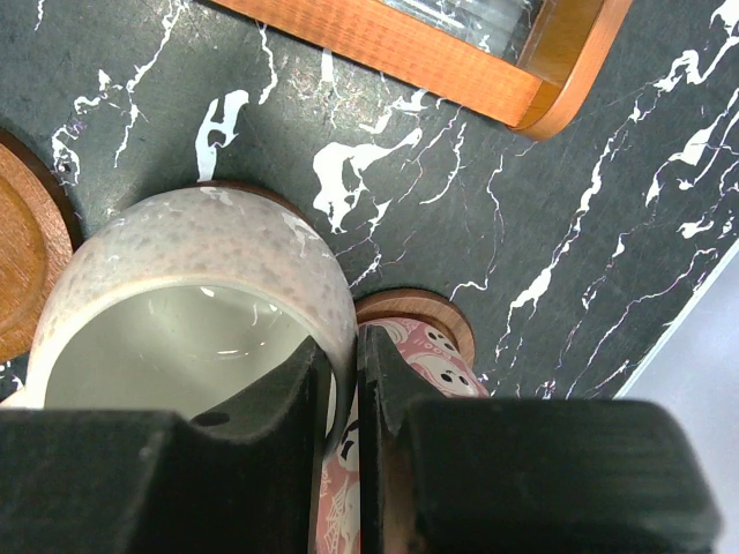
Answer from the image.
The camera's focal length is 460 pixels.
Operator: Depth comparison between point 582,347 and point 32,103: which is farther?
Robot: point 582,347
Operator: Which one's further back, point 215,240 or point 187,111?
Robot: point 187,111
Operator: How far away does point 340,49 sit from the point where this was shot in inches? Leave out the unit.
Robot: 6.1
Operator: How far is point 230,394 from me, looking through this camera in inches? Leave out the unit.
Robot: 6.8
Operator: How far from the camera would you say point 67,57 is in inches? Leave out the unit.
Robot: 6.1
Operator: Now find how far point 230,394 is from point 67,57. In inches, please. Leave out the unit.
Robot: 5.2
